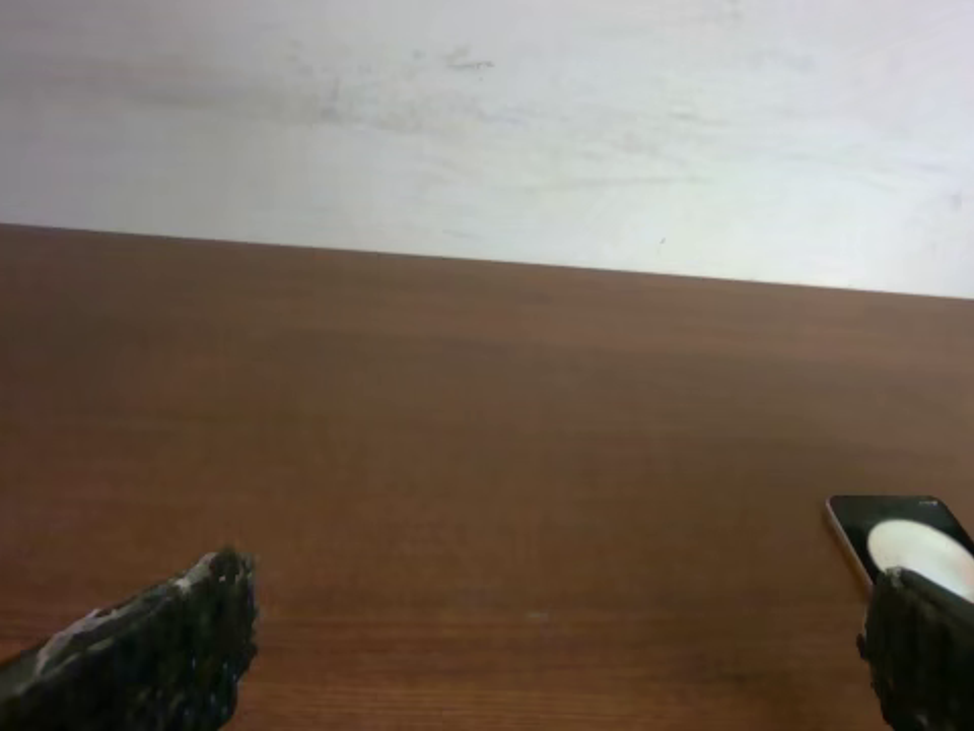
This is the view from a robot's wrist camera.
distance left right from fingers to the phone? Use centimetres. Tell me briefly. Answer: 17.8 cm to the right, approximately.
